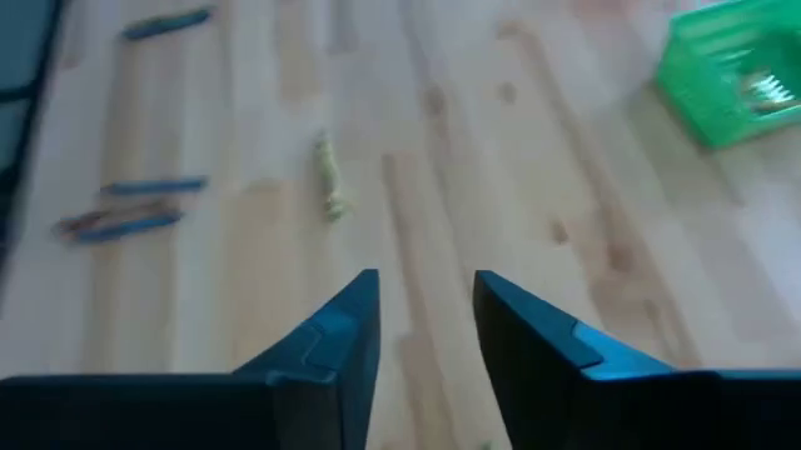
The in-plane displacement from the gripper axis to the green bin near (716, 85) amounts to 9.1 inches to the right and 1.8 inches up.
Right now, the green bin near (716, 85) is 13.0 inches from the gripper tips.
